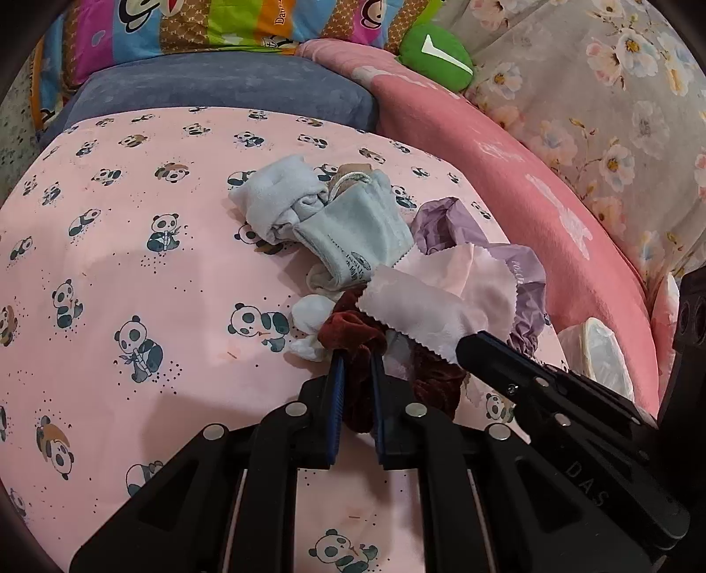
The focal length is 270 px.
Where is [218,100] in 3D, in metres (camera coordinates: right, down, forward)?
(-0.239, -0.320, 0.332)

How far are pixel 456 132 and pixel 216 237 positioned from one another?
498 mm

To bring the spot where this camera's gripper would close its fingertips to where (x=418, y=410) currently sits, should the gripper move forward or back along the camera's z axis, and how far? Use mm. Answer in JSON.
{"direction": "back", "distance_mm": 54}

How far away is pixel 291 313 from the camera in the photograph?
14.2 centimetres

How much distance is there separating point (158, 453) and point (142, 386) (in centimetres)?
3.5

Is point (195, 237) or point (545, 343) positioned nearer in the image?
point (195, 237)

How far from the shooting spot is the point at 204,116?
24.1 centimetres

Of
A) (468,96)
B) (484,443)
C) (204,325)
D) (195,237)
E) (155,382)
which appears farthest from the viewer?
(468,96)

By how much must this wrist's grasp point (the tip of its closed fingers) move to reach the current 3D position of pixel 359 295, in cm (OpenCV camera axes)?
(0.1, -3.2, 0.8)

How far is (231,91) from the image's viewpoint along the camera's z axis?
0.344 meters

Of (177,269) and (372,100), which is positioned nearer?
(177,269)

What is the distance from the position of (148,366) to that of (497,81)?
130.7cm

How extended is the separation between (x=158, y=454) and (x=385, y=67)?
923 millimetres

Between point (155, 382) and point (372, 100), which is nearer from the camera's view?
point (155, 382)

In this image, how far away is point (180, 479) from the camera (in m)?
0.045

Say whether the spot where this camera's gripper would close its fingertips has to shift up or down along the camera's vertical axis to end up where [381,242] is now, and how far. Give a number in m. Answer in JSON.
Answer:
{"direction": "up", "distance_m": 0.065}

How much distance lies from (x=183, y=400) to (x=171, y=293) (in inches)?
2.46

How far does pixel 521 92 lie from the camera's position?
723 mm

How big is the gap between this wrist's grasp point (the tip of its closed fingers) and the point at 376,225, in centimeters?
8.8

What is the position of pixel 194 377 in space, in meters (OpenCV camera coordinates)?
(-0.084, 0.045, 0.114)

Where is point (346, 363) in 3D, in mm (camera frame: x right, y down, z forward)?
(-5, 32, 112)

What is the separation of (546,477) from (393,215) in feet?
0.577

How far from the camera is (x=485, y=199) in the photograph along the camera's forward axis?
45.4cm

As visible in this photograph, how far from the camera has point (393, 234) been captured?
0.598ft

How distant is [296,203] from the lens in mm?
152

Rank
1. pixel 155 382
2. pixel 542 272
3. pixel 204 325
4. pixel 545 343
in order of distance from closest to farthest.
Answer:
1. pixel 155 382
2. pixel 204 325
3. pixel 542 272
4. pixel 545 343

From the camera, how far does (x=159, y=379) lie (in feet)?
0.345
